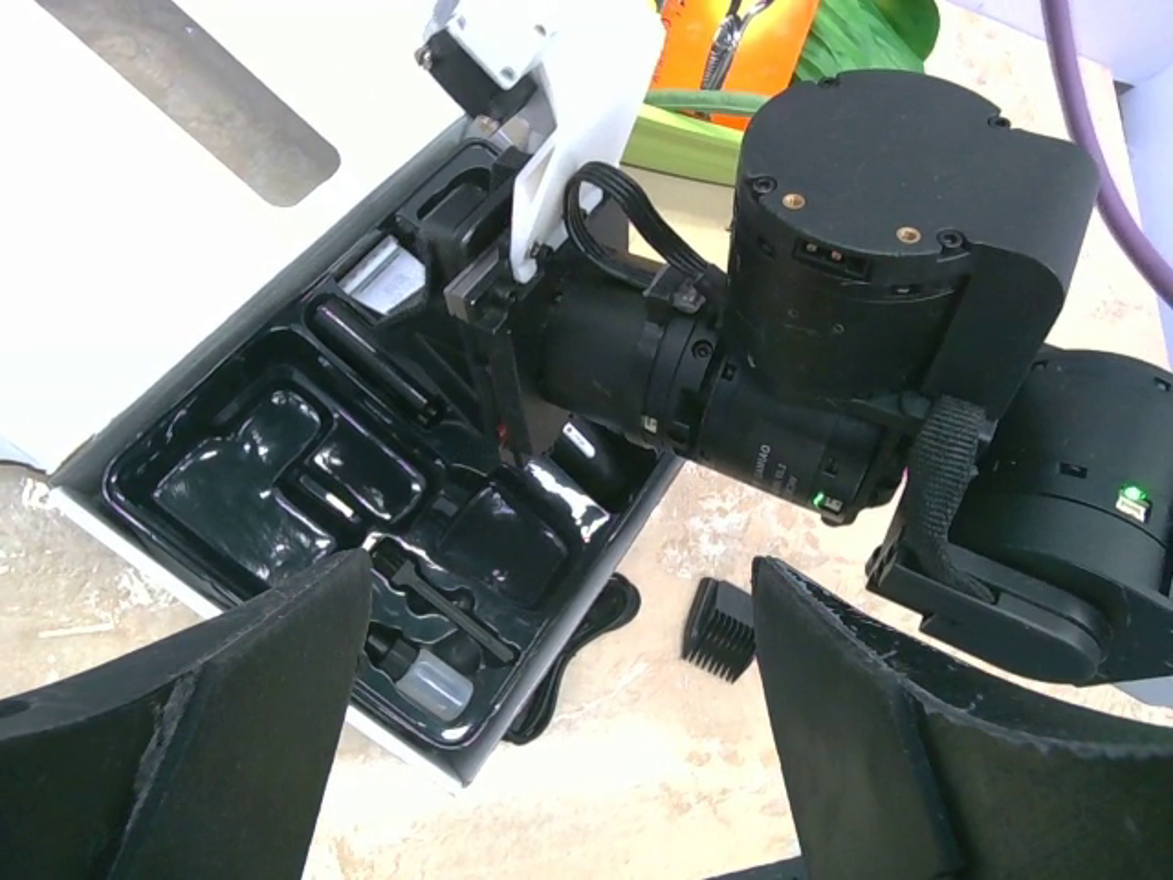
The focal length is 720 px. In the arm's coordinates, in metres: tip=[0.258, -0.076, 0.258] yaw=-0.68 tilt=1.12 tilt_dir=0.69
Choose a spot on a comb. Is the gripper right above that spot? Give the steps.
Comb: at (724, 631)
Going straight down, the gripper lands at: (407, 591)
Offset right in the picture ≈ 0.196 m
Offset up in the picture ≈ -0.019 m
Picture right, in the arm's axes = (cos(yaw), sin(yaw)) = (cos(-0.68), sin(-0.68)) = (0.778, -0.629)
Picture up, in the arm's axes = (-sin(yaw), cos(yaw)) = (0.629, 0.778)
Move = offset right × picture right + offset up × picture up = 0.196 × (0.778, -0.629) + (-0.019) × (0.629, 0.778) = (0.141, -0.138) m
New position = tip + move = (0.258, -0.076) + (0.141, -0.138) = (0.399, -0.214) m
Length of the move = √(0.141² + (-0.138)²) = 0.197 m
Lined up (within 0.02 m)? 0.197 ≥ 0.02, so no
